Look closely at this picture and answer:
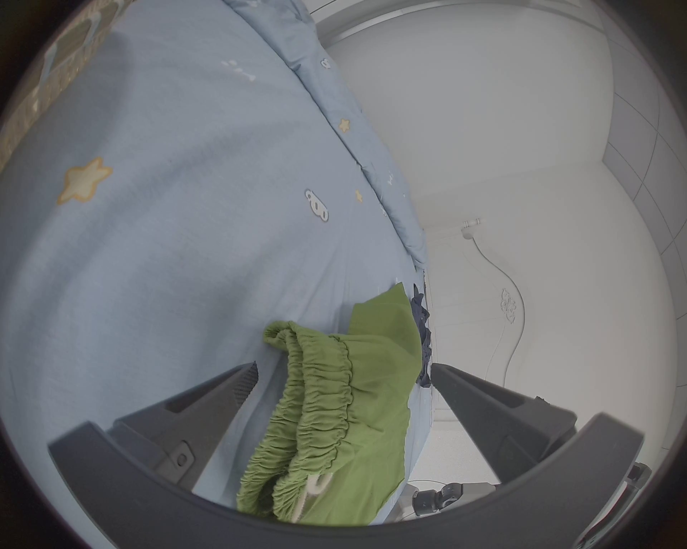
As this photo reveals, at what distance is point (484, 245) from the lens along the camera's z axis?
45.80 inches

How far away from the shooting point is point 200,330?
0.095 metres

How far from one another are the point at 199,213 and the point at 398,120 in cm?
159.7

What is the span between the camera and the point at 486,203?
4.252ft

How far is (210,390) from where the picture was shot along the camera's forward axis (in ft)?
0.179

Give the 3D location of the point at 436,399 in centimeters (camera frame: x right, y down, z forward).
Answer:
(57.1, 76.6, 93.3)

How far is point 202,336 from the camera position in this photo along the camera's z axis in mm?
95

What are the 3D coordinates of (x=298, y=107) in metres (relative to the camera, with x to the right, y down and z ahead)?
(-0.078, -0.289, 0.247)

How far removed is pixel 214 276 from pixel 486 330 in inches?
52.57

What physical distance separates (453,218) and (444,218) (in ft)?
0.275

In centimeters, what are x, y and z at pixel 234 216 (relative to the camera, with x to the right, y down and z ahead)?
(-8.7, -4.7, 13.1)

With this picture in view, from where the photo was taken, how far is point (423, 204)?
5.578 ft

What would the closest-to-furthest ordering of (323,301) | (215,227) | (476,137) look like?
(215,227)
(323,301)
(476,137)

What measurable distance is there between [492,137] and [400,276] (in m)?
1.598

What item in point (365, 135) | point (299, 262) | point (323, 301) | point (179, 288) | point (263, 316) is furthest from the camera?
point (365, 135)

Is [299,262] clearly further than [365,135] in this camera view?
No

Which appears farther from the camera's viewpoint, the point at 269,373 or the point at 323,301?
the point at 323,301

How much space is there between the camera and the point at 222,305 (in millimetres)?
111

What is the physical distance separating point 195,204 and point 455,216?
1761 millimetres

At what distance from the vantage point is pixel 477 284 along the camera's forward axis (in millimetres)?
1092

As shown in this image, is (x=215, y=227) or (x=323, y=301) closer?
(x=215, y=227)

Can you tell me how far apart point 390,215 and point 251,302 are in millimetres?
633

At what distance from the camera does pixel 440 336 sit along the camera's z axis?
109.3 centimetres
